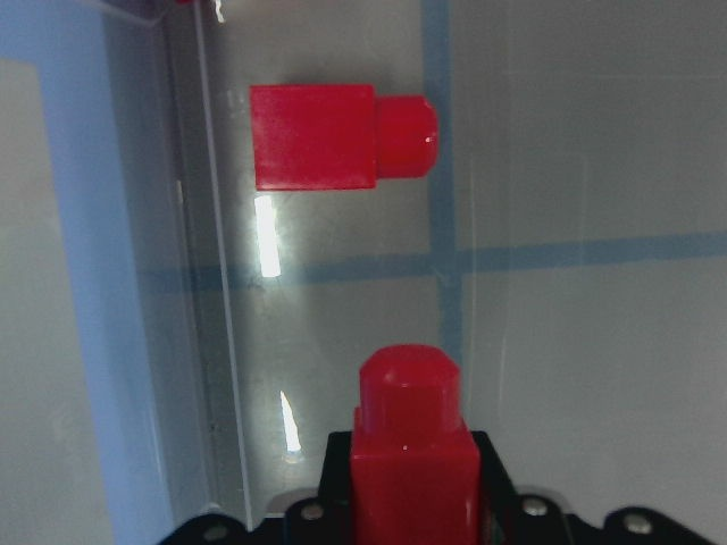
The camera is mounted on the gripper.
Depth check: is the red block near (409,454) in front of point (642,390) from the camera's point of view? Write 1 for yes and 0 for no.
Answer: 1
What depth does the camera see point (80,335) at? In mm, please. Roughly is fine. Leave out the unit.
Answer: 139
How far apart are the red block near (409,454) and point (114,385) in real space, point to point? In mm, please. Roughly is fine. Leave out the unit.
Answer: 91
what's the real distance point (470,390) to point (393,467)
In mm, please. Roughly is fine. Leave out the unit.
Answer: 105
Point (114,385) — depth? In mm, please. Roughly is fine. Leave out the unit.
Answer: 155
Please report the distance between the lens and point (531,527). In mm, please. Roughly is fine. Leave out the unit.
Answer: 105
For this photo, is point (470,390) or point (393,467) closer to the camera?
Answer: point (393,467)
what depth is point (675,142) at
In mm, please. Roughly is fine. Leave out the unit.
Answer: 200
